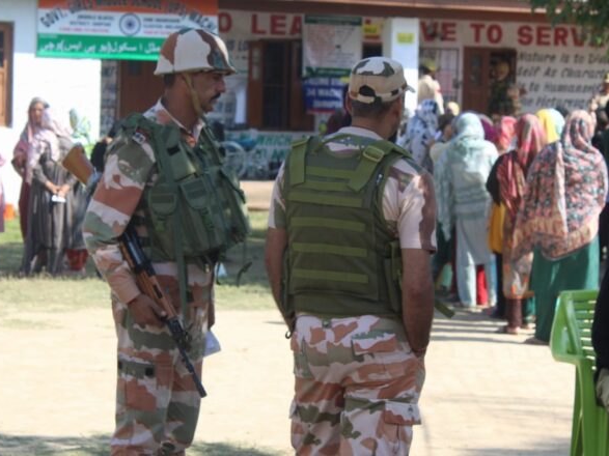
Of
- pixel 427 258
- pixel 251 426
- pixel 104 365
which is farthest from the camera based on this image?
pixel 104 365

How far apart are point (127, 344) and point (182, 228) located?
0.48 m

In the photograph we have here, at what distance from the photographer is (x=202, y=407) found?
841 cm

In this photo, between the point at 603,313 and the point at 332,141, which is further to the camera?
the point at 603,313

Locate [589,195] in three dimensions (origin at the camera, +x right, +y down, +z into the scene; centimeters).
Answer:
(215, -25, 1064)

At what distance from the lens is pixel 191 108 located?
5319 mm

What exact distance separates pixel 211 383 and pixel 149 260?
409 centimetres

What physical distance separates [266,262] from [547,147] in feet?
19.7

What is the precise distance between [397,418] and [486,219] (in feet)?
26.1

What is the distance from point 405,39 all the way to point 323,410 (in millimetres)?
20600

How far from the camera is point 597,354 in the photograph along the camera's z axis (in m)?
6.16

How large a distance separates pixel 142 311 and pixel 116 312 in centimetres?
21

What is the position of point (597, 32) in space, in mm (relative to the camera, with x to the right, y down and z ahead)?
(2604, -1741, 12573)

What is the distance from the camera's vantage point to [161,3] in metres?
23.0

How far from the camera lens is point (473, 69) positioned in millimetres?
27425

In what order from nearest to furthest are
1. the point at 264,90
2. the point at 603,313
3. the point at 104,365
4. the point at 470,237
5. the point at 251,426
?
the point at 603,313 → the point at 251,426 → the point at 104,365 → the point at 470,237 → the point at 264,90

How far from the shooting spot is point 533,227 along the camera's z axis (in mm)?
10757

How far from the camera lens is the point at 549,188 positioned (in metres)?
10.6

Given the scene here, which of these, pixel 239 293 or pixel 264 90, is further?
pixel 264 90

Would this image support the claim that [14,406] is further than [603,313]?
Yes

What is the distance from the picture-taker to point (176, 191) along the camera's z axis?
5.15 meters

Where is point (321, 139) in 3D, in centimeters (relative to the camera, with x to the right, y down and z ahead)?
(6, -30, 479)

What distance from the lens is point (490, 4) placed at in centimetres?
2528
